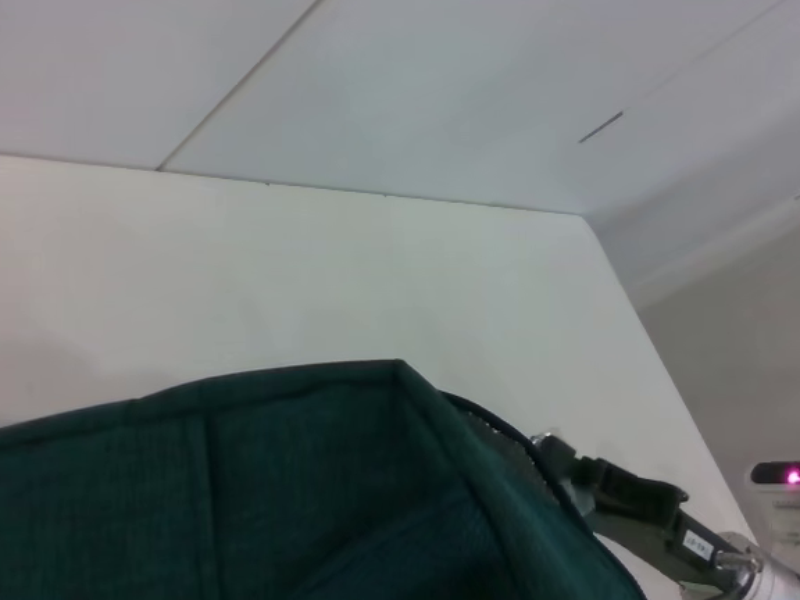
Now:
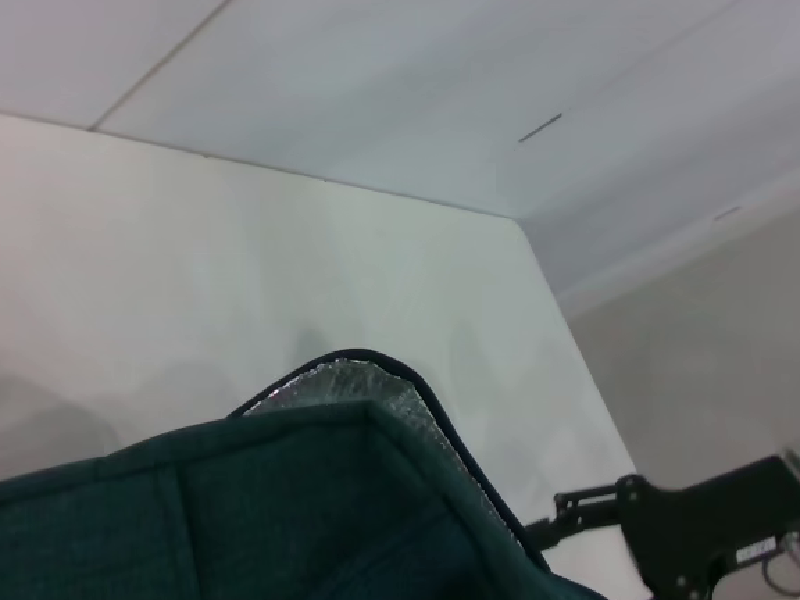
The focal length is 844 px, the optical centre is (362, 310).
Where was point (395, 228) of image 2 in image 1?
[456, 236]
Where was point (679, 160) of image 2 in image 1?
[750, 146]
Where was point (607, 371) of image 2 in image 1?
[686, 357]
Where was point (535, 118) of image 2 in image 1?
[594, 120]
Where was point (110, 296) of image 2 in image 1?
[183, 329]
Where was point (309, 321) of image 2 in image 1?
[373, 337]
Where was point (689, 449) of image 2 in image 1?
[775, 435]
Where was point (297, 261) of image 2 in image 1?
[360, 279]
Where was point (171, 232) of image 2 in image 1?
[238, 261]
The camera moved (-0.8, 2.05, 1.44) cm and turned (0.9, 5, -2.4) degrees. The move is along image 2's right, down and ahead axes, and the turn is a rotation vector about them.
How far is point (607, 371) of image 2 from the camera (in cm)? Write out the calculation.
Match in image 1: (686, 357)
Lens distortion: small
With the camera's turn undone = (686, 357) rotated by (-0.9, -5, 2.4) degrees = (602, 380)
Disparity in y = 380 - 371 = 9 px, too small to triangulate
Depth ≈ 164.2 cm
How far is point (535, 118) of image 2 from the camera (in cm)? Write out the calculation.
Match in image 1: (594, 120)
Lens distortion: small
With the camera's turn undone = (594, 120) rotated by (-0.9, -5, 2.4) degrees = (523, 146)
Disparity in y = 146 - 118 = 28 px
Pixels from centre = 146 - 310 = -164 px
Depth = (focal length * move down - pixels from centre * move ahead) / disparity = (844 * 2.05 - (-164) * 1.44) / 28 = (1730.2 - (-236.16)) / 28 = 1966.36 / 28 = 70.2 cm
